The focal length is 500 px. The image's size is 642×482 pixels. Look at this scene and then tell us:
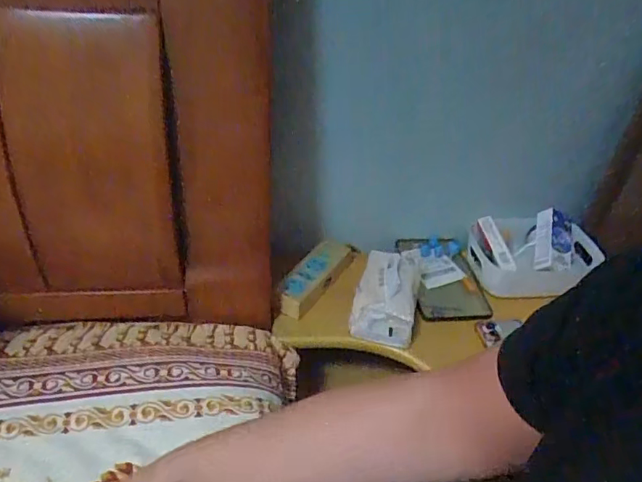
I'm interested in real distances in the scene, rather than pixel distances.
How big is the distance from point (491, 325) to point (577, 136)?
37.5 cm

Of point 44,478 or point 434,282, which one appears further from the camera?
point 434,282

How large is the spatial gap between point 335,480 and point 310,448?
3.1 cm

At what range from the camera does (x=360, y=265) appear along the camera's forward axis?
902 mm

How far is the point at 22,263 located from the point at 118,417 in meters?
0.24

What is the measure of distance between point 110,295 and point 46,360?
110 millimetres

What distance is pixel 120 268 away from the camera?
0.67m

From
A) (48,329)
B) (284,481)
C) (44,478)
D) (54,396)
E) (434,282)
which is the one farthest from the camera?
(434,282)

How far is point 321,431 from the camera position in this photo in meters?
0.36

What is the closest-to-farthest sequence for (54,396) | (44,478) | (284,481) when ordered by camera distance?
(284,481) < (44,478) < (54,396)

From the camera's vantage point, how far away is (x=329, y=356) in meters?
0.76

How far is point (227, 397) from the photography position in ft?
1.96

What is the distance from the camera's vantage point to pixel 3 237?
621 millimetres

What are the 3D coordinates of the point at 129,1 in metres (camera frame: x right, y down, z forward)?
(-0.207, -0.260, 0.545)

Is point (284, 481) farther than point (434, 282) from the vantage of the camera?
No

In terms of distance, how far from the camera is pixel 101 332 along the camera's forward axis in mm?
689

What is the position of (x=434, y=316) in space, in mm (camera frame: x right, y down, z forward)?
(181, 119, 801)

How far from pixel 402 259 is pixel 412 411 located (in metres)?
0.45

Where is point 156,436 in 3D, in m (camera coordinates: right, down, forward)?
(-0.183, 0.217, 0.559)

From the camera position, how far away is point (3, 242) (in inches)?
24.57

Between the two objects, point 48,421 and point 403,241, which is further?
point 403,241

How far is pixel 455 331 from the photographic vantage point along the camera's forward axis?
2.534 ft

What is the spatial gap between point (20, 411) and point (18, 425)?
0.65 inches
